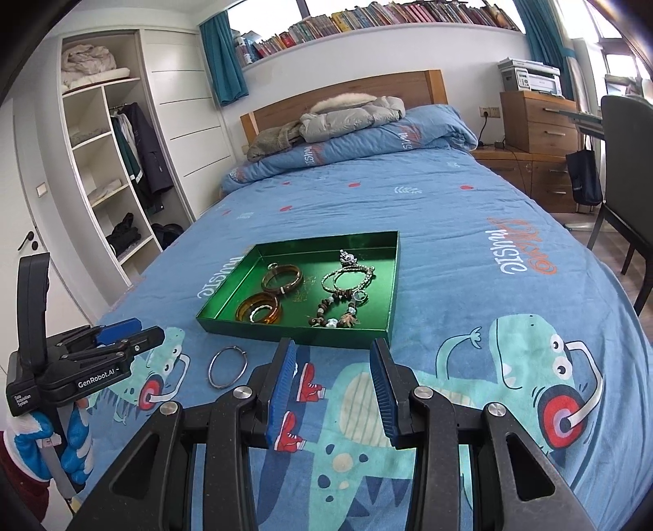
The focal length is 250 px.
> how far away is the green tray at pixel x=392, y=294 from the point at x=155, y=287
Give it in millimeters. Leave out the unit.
672
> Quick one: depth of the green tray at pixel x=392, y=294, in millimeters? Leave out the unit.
297
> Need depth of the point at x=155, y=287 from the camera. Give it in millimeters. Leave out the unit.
609
